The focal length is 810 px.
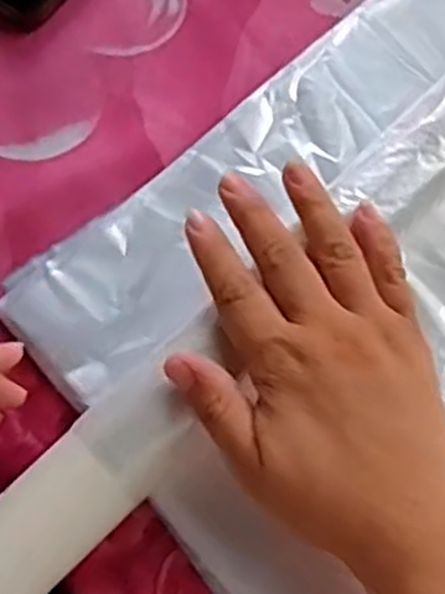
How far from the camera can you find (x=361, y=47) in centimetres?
37.4

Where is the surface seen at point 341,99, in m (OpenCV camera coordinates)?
(0.055, -0.091, 0.370)

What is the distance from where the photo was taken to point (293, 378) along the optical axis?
11.21 inches

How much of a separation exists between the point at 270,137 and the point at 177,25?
0.263ft

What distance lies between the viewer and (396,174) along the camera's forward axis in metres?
0.327

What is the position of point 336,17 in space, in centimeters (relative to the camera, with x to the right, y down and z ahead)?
(5.7, -13.8, 39.5)

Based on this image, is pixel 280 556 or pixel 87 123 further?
pixel 87 123

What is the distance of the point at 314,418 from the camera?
280 mm

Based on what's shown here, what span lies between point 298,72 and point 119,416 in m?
0.179

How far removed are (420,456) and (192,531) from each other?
0.358ft

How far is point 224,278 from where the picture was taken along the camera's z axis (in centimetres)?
30.4

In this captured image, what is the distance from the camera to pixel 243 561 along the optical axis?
1.086 ft

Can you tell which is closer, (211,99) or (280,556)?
(280,556)

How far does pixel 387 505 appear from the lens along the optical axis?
0.873 ft

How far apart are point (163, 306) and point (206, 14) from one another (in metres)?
0.154

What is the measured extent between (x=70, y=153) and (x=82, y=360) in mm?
101

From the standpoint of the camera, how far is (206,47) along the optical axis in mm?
397

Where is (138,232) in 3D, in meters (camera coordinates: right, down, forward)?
(-0.036, -0.028, 0.363)

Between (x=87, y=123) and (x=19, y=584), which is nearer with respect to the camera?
(x=19, y=584)

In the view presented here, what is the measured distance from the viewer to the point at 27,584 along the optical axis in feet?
1.010

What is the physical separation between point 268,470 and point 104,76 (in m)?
0.214
